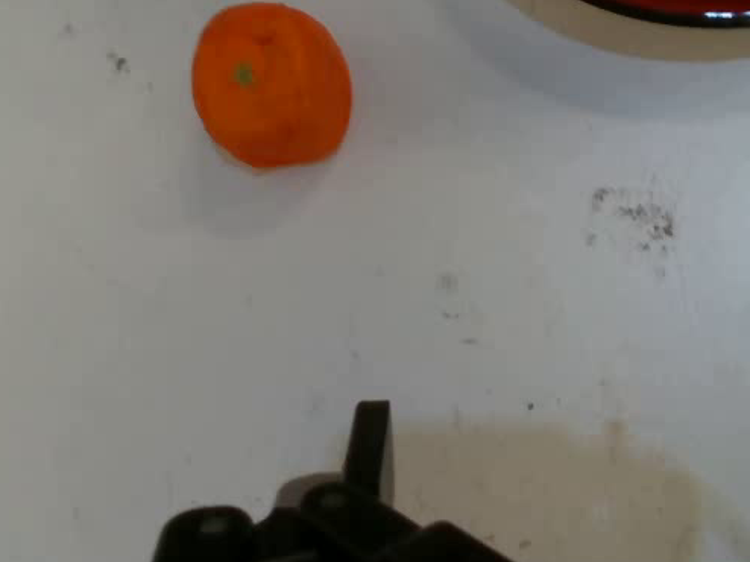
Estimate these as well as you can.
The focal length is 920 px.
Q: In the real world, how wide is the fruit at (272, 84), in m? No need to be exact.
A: 0.07
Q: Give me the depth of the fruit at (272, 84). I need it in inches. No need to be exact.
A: 14
